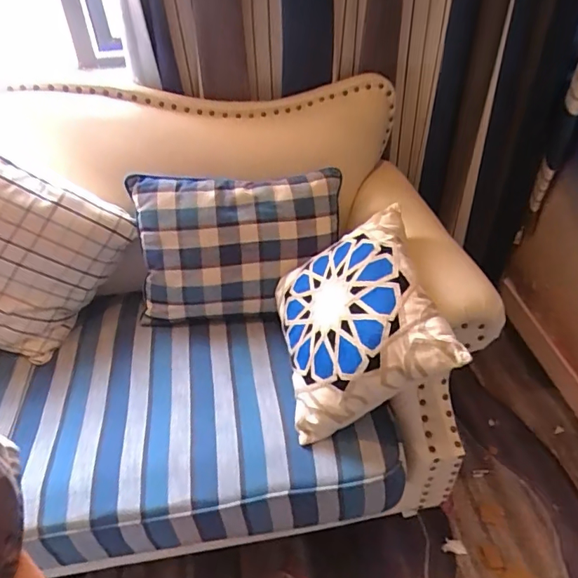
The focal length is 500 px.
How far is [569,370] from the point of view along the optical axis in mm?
1535

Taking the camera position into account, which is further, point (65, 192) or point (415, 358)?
point (65, 192)

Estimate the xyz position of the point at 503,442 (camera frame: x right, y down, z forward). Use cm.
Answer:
(64.5, 46.4, 149.8)

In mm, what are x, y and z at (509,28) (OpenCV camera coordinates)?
(711, -839, 1603)

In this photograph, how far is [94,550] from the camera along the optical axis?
96.9cm

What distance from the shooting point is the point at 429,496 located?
1.140 meters

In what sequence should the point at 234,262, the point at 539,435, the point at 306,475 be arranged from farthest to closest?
1. the point at 539,435
2. the point at 234,262
3. the point at 306,475

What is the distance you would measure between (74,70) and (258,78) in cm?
52.1

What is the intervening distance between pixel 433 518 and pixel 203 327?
75.8 centimetres

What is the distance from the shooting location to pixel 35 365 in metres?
1.199

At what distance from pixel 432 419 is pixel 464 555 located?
421 mm

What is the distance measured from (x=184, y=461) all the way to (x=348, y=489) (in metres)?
0.335

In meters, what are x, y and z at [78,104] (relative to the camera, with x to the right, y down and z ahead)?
(-0.520, -0.454, 1.228)

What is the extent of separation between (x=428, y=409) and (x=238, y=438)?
1.373 feet

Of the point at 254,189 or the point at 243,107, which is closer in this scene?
the point at 254,189

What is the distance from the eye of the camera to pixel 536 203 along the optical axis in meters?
1.606

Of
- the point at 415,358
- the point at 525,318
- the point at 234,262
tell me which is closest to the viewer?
the point at 415,358

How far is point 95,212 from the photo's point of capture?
113.3 cm

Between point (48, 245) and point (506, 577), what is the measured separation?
1.317 metres

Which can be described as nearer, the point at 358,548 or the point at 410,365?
the point at 410,365

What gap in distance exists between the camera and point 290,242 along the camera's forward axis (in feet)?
3.868

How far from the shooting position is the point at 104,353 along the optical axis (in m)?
1.246

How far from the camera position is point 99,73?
4.438 feet
